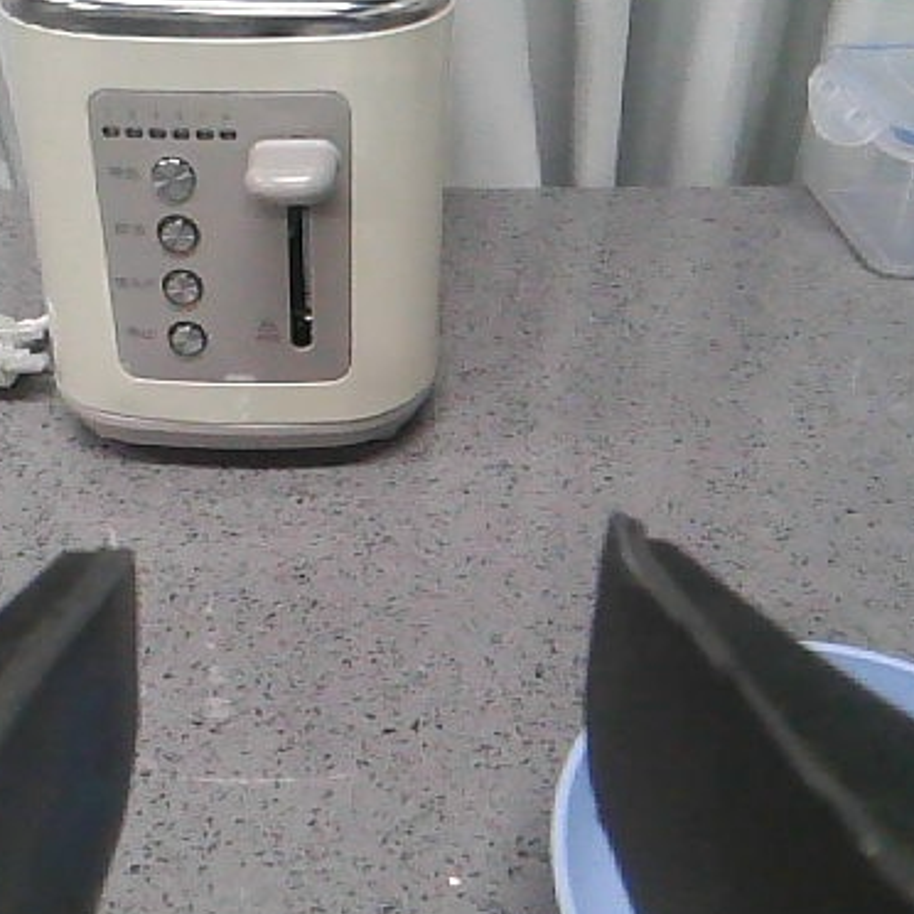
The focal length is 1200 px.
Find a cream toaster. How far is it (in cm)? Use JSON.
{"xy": [227, 15], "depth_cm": 36.4}
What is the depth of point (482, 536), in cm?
43.1
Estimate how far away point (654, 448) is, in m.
0.474
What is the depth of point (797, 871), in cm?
7.7
